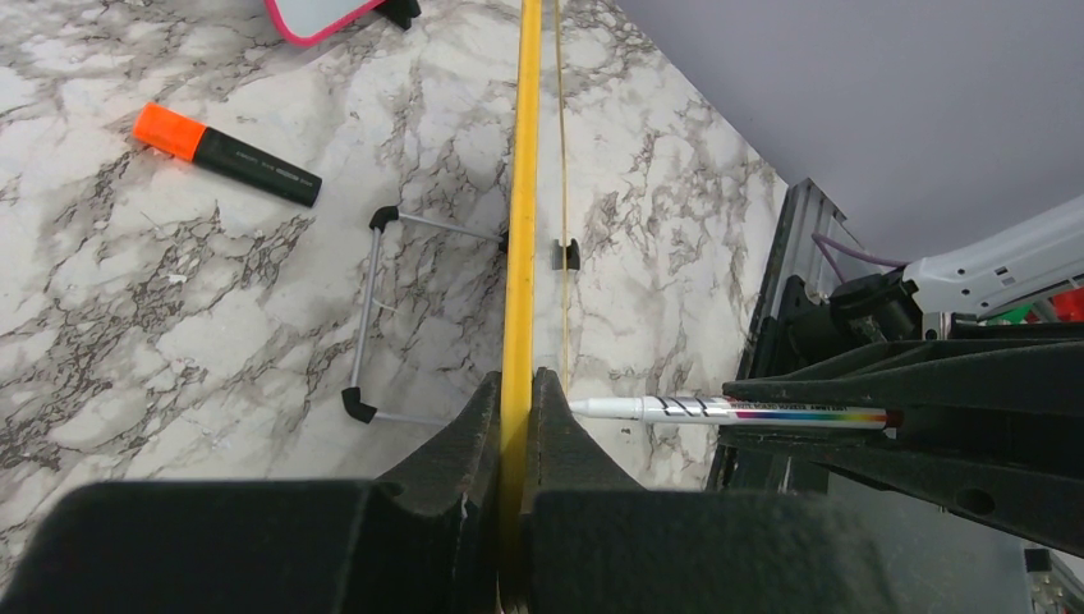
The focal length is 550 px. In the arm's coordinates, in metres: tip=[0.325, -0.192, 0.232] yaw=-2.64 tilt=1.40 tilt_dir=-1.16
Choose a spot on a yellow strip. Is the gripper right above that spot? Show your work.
Yellow strip: pixel (524, 150)
Where the gripper would land: (340, 508)
Error right in the image ≈ -0.016 m (as if seen from straight overhead; perspective puts the point's pixel right of the landing spot)
Error up in the image ≈ 0.051 m
Image right, in the arm's axes = (cos(yaw), sin(yaw)) = (cos(-2.64), sin(-2.64)) = (-0.877, -0.481)
Image up, in the arm's axes = (-sin(yaw), cos(yaw)) = (0.481, -0.877)
Move = error right * image right + error up * image up = -0.016 * (-0.877, -0.481) + 0.051 * (0.481, -0.877) = (0.039, -0.037) m
Goal = tip + move = (0.325, -0.192) + (0.039, -0.037) = (0.364, -0.229) m
Length of the move = sqrt(0.039^2 + (-0.037)^2) = 0.054 m
Lined up (within 0.02 m)? 0.054 >= 0.02, so no
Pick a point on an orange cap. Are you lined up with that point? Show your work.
Orange cap: pixel (164, 128)
Where the gripper would land: (340, 508)
Error right in the image ≈ -0.144 m
Error up in the image ≈ 0.200 m
Image right, in the arm's axes = (cos(yaw), sin(yaw)) = (cos(-2.64), sin(-2.64)) = (-0.877, -0.481)
Image up, in the arm's axes = (-sin(yaw), cos(yaw)) = (0.481, -0.877)
Move = error right * image right + error up * image up = -0.144 * (-0.877, -0.481) + 0.200 * (0.481, -0.877) = (0.222, -0.106) m
Goal = tip + move = (0.325, -0.192) + (0.222, -0.106) = (0.547, -0.298) m
Length of the move = sqrt(0.222^2 + (-0.106)^2) = 0.246 m
Lined up (within 0.02 m)? 0.246 >= 0.02, so no
